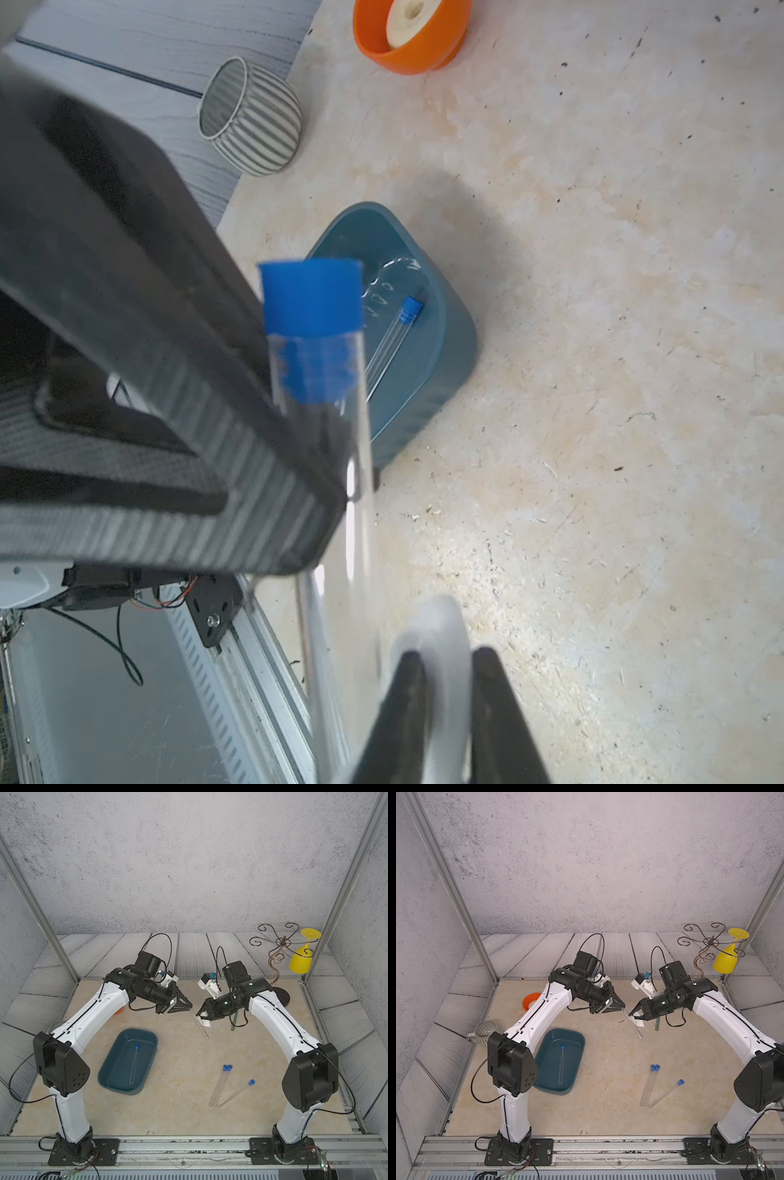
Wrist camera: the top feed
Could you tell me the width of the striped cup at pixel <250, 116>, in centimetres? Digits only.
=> 10.9
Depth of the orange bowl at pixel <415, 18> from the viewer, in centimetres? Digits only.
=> 38.8
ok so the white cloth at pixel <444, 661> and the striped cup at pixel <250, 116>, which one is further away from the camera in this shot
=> striped cup
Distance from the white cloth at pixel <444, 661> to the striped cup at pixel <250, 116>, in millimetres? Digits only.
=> 511
